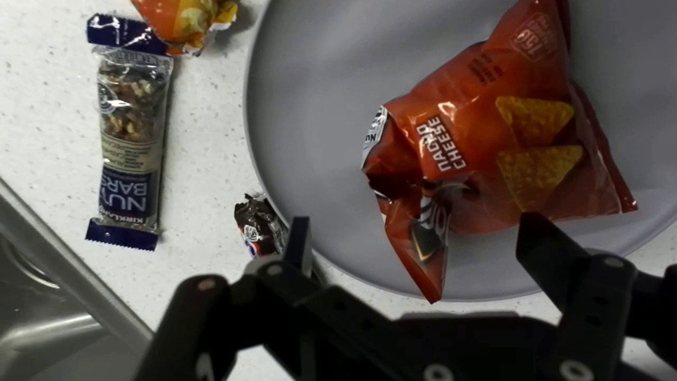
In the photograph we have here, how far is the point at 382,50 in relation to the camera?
8.11 inches

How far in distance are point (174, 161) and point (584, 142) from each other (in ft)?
0.786

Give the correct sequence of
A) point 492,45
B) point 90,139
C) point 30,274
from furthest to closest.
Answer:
1. point 30,274
2. point 90,139
3. point 492,45

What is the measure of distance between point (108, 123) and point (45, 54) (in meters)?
0.054

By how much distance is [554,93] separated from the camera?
17.1cm

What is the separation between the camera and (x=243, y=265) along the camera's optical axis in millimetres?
306

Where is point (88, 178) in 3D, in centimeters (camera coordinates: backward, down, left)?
(-27.2, -0.5, 17.9)

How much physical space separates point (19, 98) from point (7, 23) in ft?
0.152

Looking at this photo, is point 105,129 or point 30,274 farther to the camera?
point 30,274

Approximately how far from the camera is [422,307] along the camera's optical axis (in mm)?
317

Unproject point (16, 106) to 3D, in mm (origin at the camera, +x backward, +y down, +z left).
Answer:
(-245, -50, 207)

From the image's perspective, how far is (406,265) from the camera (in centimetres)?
22.4

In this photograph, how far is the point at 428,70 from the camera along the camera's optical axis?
21.0 centimetres

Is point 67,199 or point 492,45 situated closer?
point 492,45

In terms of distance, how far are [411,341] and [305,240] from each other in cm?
6.4

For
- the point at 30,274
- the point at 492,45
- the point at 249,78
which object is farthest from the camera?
the point at 30,274

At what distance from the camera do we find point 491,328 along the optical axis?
89 millimetres

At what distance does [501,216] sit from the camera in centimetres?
20.1

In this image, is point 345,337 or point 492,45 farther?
point 492,45

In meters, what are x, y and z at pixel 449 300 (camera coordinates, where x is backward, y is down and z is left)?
(-0.289, 0.086, -0.080)

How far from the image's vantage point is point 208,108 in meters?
0.235

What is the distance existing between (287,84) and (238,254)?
147 mm

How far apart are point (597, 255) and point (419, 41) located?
0.443 feet
